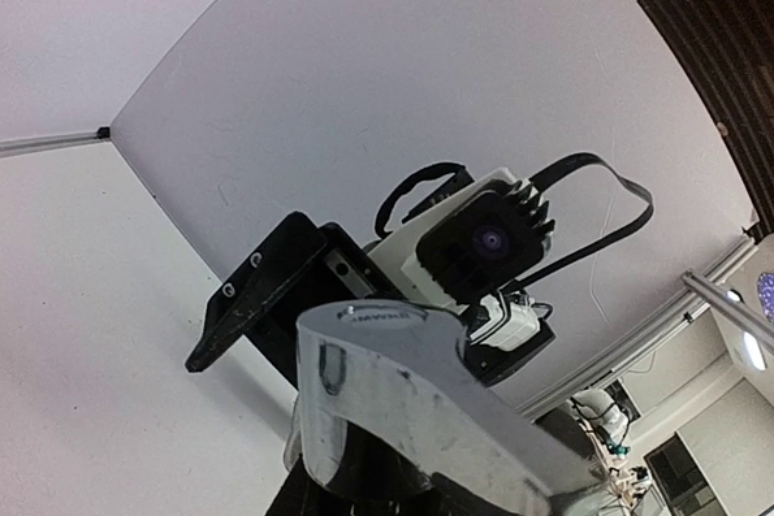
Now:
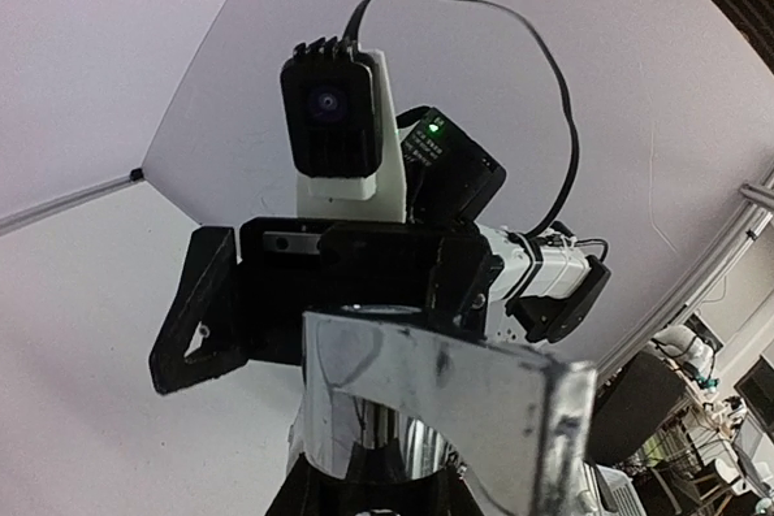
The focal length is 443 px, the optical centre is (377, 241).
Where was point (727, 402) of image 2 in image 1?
[634, 471]
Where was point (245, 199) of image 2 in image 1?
[202, 183]
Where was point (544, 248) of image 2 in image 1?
moved
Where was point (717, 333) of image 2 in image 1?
[636, 403]
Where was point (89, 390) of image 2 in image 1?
[15, 340]
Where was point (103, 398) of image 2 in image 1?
[27, 351]
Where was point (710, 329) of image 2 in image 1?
[631, 398]
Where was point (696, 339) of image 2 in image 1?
[614, 406]
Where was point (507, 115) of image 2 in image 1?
[474, 159]
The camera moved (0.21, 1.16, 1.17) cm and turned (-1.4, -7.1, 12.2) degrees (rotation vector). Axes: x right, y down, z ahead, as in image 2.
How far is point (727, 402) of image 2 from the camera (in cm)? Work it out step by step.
Match in image 1: (634, 471)
Lens distortion: too large to triangulate
Depth: about 209.3 cm
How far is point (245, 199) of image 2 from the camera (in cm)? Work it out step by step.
Match in image 1: (202, 183)
Lens distortion: too large to triangulate
Depth: about 86.2 cm
